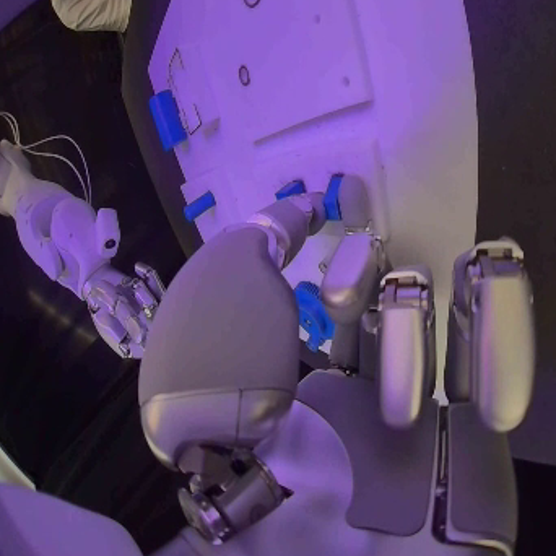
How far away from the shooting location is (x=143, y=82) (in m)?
0.289

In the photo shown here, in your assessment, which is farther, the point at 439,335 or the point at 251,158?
the point at 251,158

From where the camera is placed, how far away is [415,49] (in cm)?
6.3

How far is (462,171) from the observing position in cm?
7.6

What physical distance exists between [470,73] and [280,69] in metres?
0.110

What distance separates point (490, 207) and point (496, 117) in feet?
0.125

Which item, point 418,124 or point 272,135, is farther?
point 272,135

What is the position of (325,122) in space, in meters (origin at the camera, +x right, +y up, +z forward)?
(0.027, 0.076, 0.118)

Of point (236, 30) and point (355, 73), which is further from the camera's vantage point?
point (236, 30)

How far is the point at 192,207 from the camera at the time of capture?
245mm

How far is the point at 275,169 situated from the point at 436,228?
0.384ft

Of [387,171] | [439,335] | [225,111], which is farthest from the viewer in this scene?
[225,111]

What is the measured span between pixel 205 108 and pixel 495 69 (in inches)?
8.58

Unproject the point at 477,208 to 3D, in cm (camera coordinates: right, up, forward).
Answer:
(10.1, 2.6, 8.0)

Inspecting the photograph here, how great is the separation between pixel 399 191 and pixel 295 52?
9.1 cm

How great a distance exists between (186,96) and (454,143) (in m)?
0.230

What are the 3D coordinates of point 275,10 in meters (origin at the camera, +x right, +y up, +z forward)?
(-0.009, 0.128, 0.095)

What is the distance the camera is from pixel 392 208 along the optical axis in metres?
0.116

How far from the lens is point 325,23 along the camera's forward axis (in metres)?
0.082

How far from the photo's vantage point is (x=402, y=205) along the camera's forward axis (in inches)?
4.36

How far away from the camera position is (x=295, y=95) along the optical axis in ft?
0.388

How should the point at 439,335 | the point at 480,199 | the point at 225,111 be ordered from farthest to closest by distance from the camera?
the point at 225,111, the point at 439,335, the point at 480,199

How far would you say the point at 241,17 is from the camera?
4.42 inches
